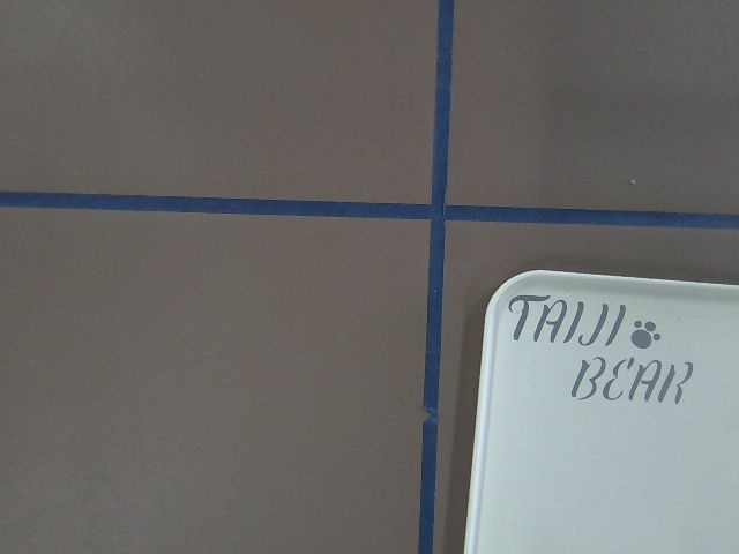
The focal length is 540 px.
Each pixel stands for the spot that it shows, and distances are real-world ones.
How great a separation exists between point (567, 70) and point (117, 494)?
41.0cm

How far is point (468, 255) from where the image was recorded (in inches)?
13.98

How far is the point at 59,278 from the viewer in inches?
13.81

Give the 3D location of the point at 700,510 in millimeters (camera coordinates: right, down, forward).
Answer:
(228, 159, 368)

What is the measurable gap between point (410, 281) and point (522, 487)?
159mm

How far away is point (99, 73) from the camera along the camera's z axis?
13.45 inches

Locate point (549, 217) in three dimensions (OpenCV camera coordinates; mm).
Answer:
(118, -41, 354)

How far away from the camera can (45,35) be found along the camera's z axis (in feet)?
1.113

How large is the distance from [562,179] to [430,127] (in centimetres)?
9.4

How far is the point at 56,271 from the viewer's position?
35.0cm

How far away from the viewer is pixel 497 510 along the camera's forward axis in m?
0.363

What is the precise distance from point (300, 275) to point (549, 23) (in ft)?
0.749

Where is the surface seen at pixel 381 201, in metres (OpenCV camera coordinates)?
(0.008, -0.051, 0.351)

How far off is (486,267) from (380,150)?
104 millimetres

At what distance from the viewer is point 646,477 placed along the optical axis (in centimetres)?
36.5

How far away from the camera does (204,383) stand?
358mm

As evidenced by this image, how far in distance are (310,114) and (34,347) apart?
23.8 centimetres

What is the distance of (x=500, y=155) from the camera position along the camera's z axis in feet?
1.150
